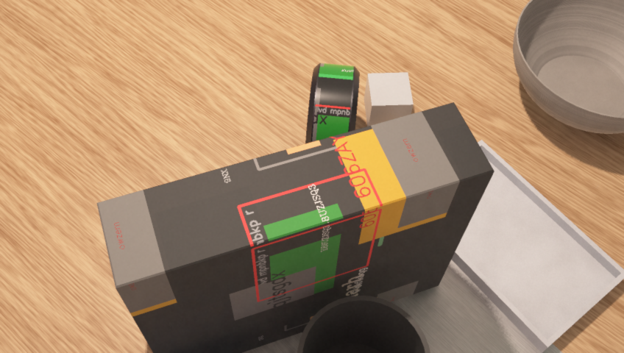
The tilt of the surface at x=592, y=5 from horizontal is 70 deg.
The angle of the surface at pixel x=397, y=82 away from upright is 90 deg.
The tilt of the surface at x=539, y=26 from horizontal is 56 deg.
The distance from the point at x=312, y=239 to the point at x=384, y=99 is 22.4 cm.
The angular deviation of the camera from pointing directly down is 32 deg.
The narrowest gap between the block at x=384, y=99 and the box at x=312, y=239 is 9.6 cm.
